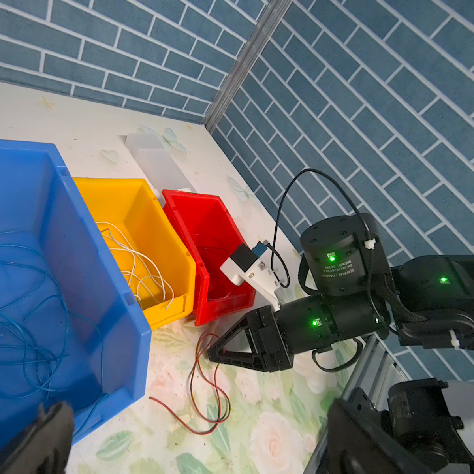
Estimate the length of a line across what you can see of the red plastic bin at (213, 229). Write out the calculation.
Physical span ≈ 17.9 cm
Edges: (194, 193), (228, 313)
Span in pixels = √((228 − 194)² + (313 − 193)²) = 125 px
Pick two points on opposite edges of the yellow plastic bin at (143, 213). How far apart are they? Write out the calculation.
Physical span ≈ 18.7 cm
Edges: (111, 178), (185, 317)
Span in pixels = √((185 − 111)² + (317 − 178)²) = 157 px
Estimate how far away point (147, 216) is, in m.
0.363
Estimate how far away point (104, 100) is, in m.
0.592
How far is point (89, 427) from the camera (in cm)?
20.1
